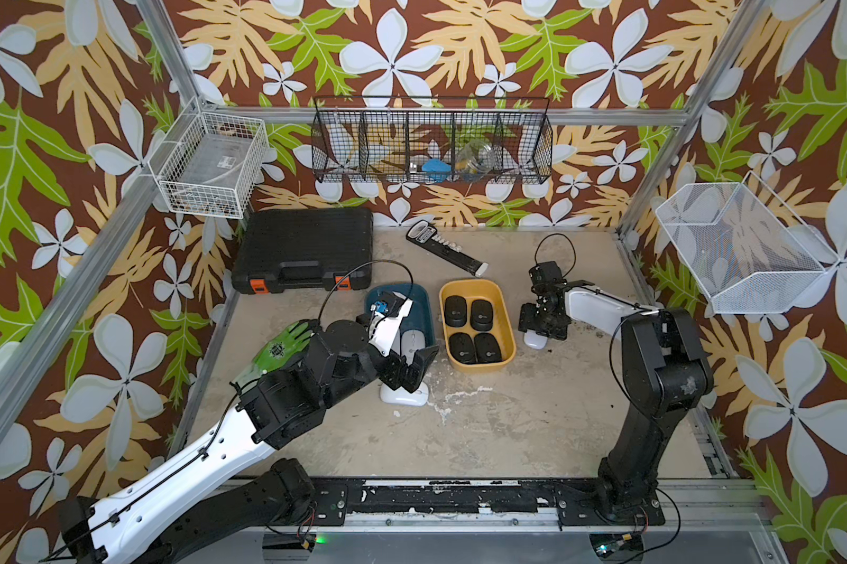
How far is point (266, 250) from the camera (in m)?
1.087
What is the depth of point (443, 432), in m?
0.848
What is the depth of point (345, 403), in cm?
88.4
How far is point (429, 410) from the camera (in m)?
0.876
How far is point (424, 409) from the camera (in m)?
0.877
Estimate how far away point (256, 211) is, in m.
1.204
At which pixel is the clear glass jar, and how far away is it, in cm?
(473, 154), 100.4 cm
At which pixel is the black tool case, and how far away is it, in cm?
(279, 247), 108.0 cm
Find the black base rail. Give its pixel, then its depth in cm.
(561, 501), 75.4 cm
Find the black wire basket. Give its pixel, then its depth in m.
(363, 139), 0.978 m
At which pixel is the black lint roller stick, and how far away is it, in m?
(421, 232), 1.209 m
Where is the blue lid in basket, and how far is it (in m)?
(436, 170), 0.956 m
